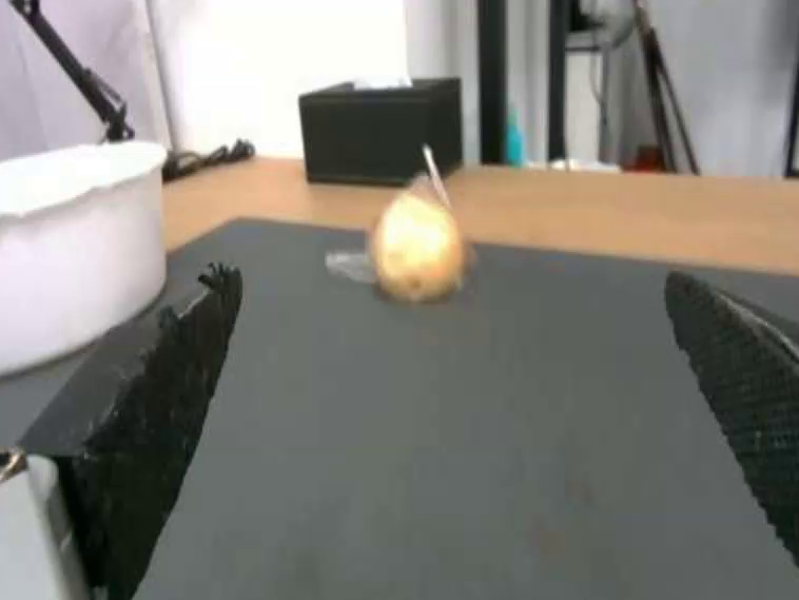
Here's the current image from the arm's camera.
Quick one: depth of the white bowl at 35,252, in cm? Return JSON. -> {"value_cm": 34.9}
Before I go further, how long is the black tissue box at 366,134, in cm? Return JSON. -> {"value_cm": 22.0}
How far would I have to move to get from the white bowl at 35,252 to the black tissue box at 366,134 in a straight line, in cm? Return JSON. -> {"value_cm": 41.0}
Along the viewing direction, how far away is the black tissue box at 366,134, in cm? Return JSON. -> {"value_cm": 68.5}
